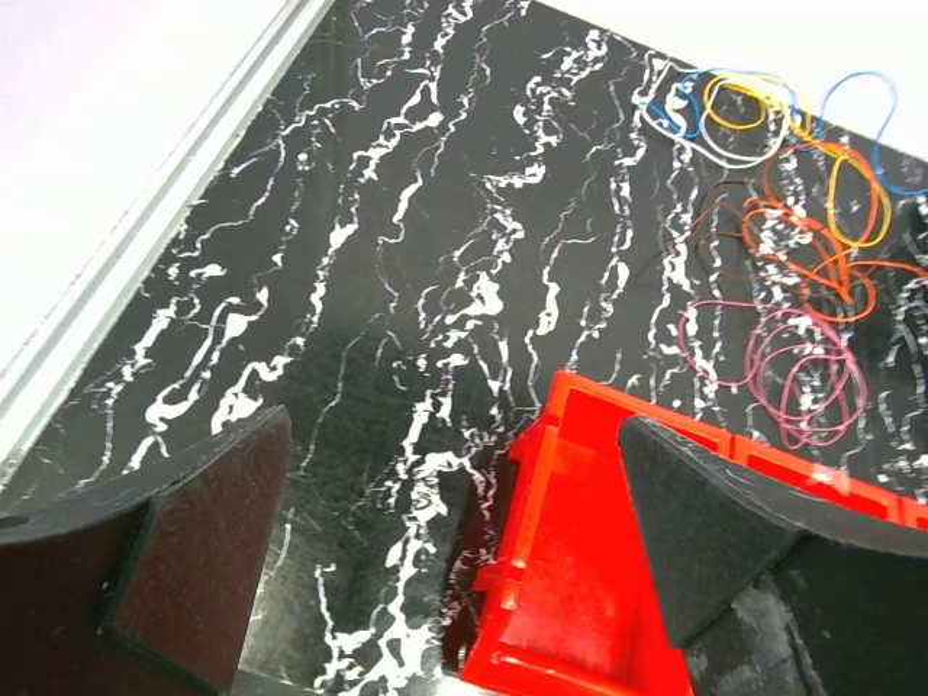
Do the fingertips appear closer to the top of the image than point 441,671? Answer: yes
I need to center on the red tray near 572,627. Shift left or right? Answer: right
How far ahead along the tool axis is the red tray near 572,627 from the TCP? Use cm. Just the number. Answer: 1.8
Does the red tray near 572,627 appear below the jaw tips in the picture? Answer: yes
